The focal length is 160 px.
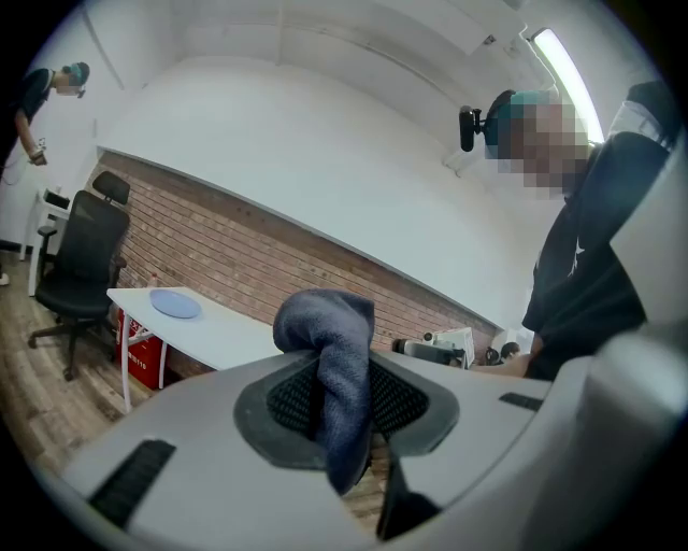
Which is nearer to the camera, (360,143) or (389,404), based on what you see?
(389,404)

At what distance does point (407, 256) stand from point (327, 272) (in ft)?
1.983

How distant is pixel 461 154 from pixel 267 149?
1801 millimetres

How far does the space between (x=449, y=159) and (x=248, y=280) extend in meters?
2.198

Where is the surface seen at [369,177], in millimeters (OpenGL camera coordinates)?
(191, 721, -1114)

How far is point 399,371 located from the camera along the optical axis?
0.074m

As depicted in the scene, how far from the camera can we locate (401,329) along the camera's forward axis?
1.259 meters

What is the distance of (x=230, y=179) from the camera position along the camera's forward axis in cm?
82.8

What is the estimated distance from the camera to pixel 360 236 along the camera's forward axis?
3.462 ft

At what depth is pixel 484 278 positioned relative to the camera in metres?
1.455

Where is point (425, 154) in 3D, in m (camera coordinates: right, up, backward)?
(0.829, 1.208, -1.340)

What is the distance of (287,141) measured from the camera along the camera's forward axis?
947mm

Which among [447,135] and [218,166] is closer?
[218,166]

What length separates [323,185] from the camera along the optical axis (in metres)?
1.004

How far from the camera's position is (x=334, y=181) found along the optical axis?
1030 mm

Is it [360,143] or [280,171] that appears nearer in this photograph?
[280,171]

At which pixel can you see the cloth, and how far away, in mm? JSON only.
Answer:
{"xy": [328, 356], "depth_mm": 91}

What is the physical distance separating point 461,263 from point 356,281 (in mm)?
1051
